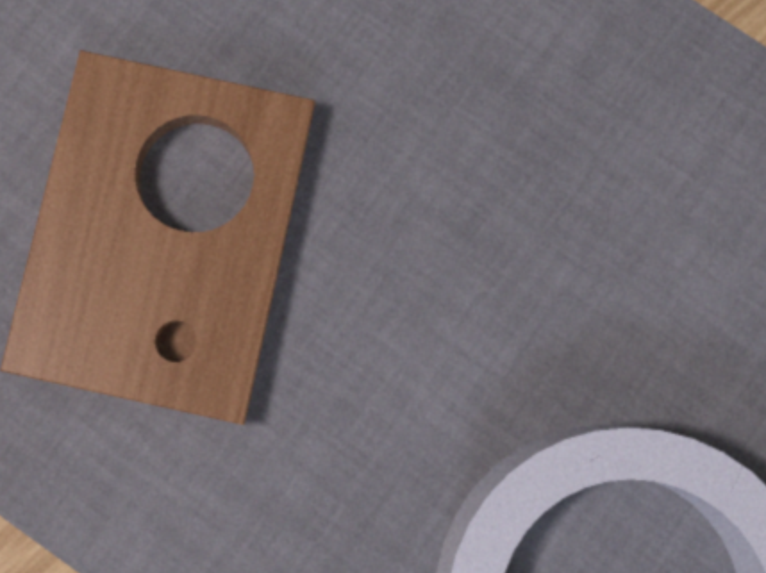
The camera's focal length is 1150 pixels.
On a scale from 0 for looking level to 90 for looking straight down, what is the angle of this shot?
83°.

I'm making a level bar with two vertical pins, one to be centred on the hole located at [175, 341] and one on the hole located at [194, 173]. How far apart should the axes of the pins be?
2 in.

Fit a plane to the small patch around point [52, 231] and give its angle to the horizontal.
0°.

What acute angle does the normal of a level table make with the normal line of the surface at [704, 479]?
0°.

